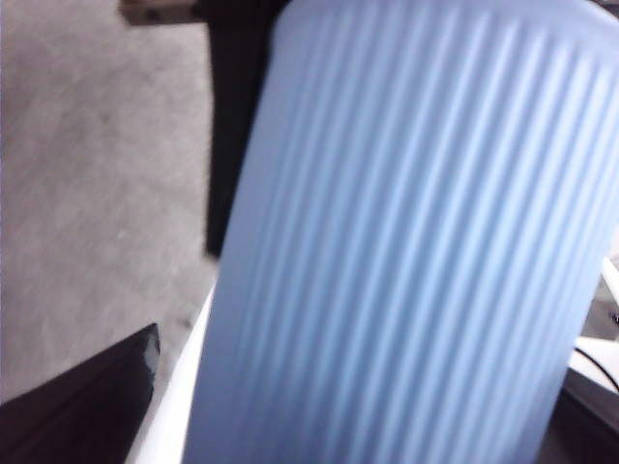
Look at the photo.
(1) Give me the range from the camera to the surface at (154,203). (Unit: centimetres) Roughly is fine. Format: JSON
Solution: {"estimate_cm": 32}
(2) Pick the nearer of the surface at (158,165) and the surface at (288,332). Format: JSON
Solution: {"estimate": "surface at (288,332)"}
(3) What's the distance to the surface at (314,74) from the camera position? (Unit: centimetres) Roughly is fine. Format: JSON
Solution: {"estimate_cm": 7}
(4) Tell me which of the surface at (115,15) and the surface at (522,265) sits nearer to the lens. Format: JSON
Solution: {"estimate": "surface at (522,265)"}
